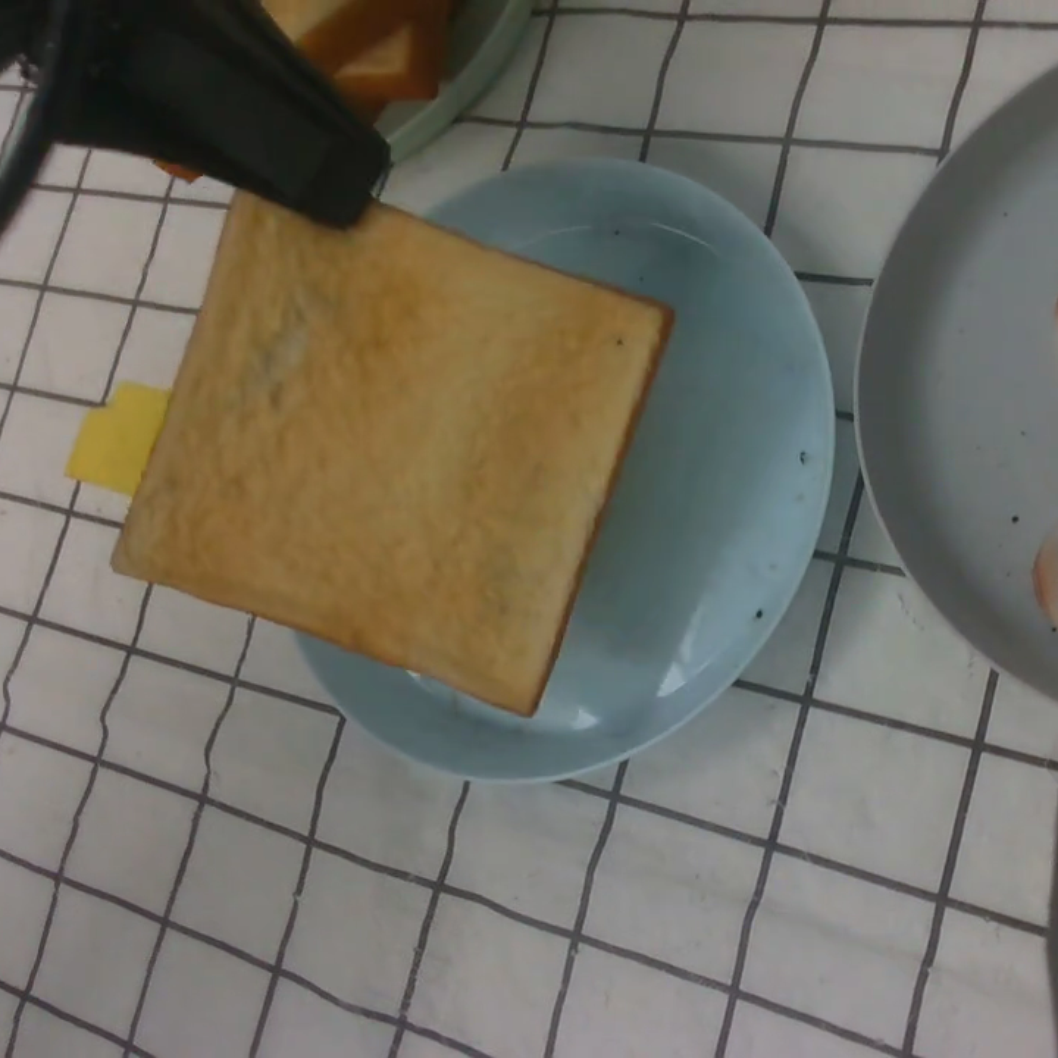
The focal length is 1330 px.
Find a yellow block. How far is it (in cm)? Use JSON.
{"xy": [116, 432], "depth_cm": 44.2}
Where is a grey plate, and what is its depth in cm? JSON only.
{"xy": [976, 443], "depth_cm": 36.2}
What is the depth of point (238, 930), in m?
0.426
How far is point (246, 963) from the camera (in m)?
0.422
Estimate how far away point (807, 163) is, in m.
0.404
